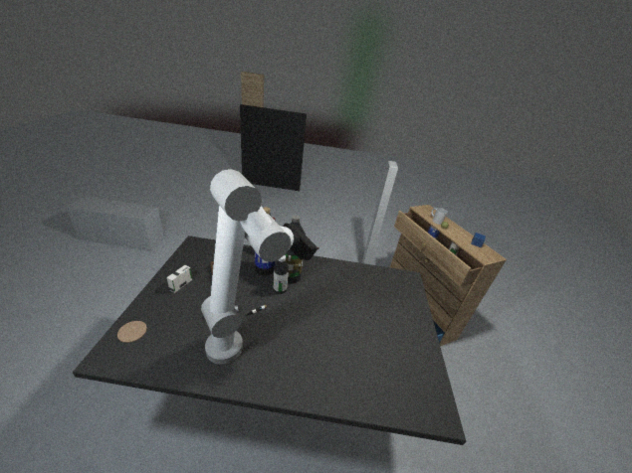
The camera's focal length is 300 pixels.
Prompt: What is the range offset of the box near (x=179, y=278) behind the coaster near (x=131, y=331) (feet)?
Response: about 0.5 ft

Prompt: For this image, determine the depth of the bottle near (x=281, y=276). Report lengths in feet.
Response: about 3.8 ft

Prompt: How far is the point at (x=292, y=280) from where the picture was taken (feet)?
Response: about 4.1 ft

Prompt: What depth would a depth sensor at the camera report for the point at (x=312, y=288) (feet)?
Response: about 4.1 ft

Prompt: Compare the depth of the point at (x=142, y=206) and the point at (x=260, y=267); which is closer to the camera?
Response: the point at (x=260, y=267)

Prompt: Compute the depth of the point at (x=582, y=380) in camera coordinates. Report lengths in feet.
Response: about 6.4 ft

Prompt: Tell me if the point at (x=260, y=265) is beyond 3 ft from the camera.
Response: yep

